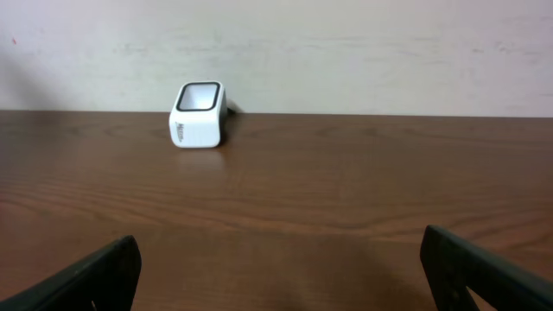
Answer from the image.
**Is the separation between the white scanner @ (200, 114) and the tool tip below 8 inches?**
No.

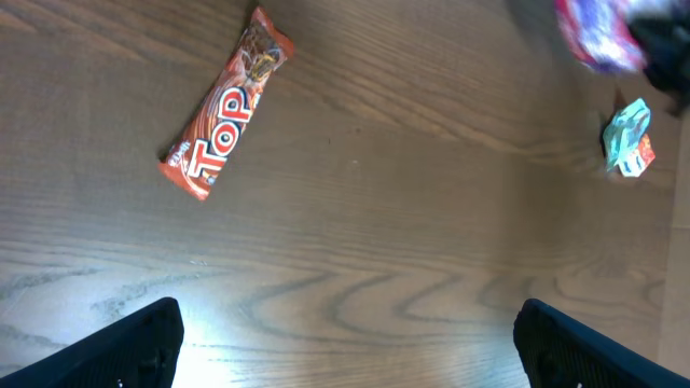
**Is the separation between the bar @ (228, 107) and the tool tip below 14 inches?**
Yes.

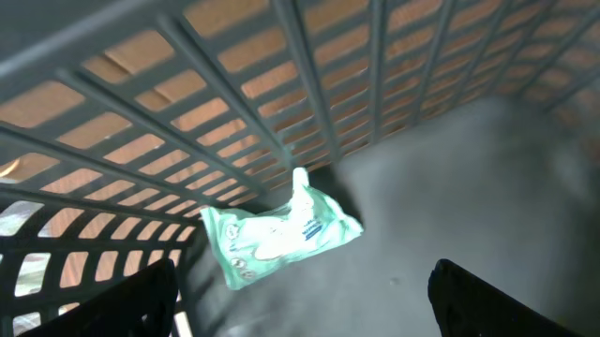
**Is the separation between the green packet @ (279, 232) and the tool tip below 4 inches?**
No.

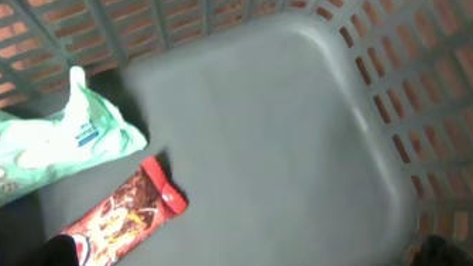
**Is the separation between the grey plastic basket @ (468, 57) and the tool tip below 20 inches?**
Yes.

